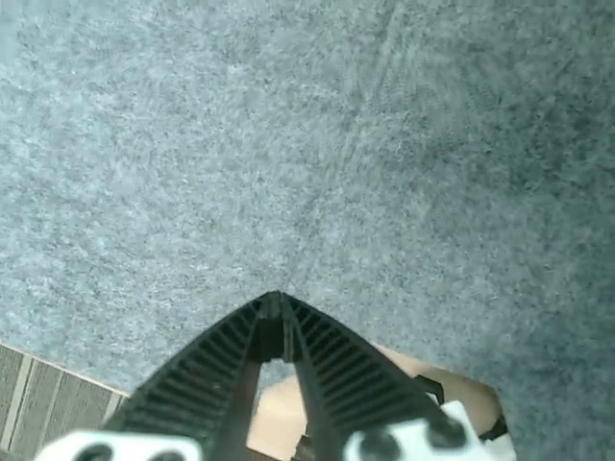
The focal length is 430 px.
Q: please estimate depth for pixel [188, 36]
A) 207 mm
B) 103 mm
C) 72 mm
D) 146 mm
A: A)
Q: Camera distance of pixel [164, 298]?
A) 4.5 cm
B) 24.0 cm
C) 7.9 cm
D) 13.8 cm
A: B)
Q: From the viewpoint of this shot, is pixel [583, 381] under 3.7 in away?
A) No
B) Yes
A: A)
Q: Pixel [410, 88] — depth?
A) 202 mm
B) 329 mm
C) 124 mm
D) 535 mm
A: A)
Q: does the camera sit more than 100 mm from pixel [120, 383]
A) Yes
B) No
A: A)
